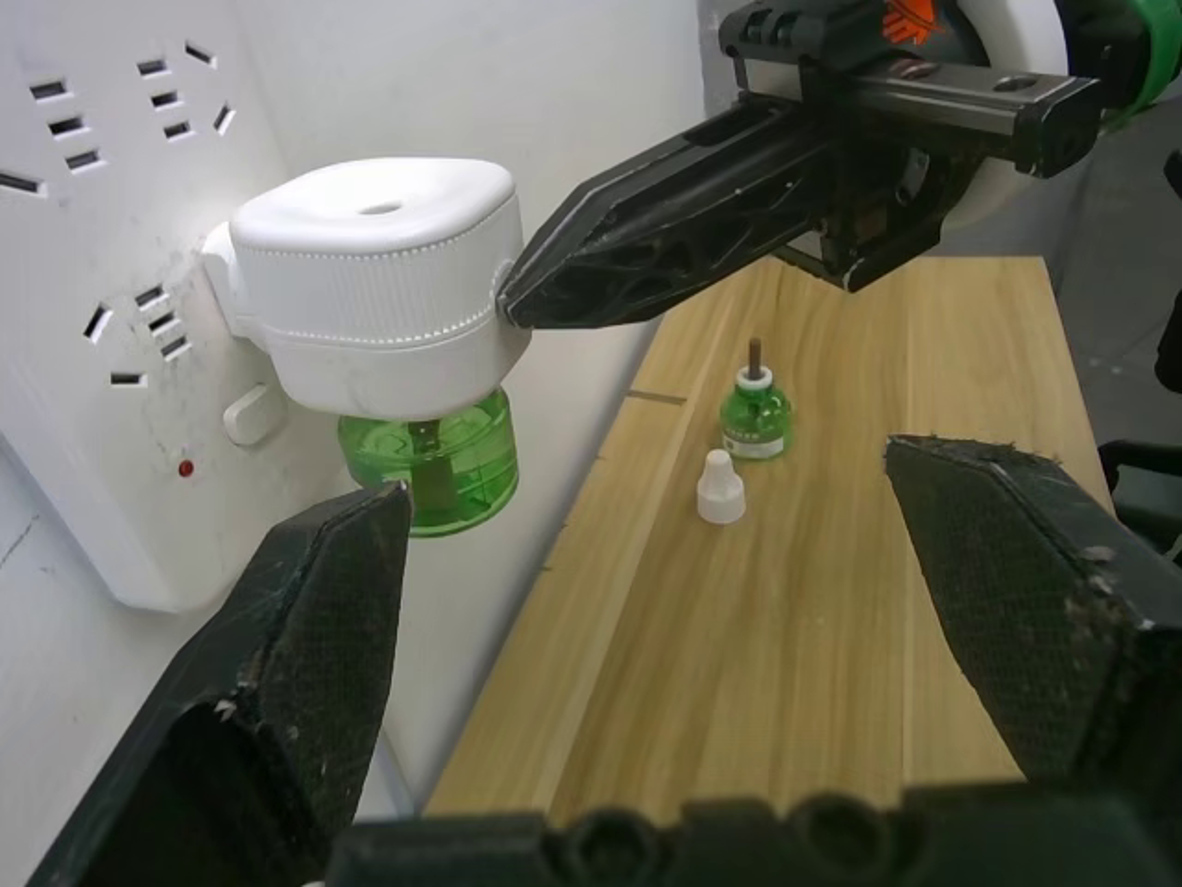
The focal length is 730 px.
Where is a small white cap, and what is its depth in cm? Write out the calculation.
Pixel: (721, 488)
Opposite edges: (721, 449), (721, 525)
Span in pixels = 525 - 449 = 76 px
Real span ≈ 4.2 cm
Depth = focal length · real span / span in pixels = 730 · 4.2 / 76 = 40.3 cm
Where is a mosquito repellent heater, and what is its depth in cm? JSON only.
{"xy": [379, 250], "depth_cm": 13.1}
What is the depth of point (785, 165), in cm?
14.6
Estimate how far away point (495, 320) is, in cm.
14.6
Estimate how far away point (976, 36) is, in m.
0.16
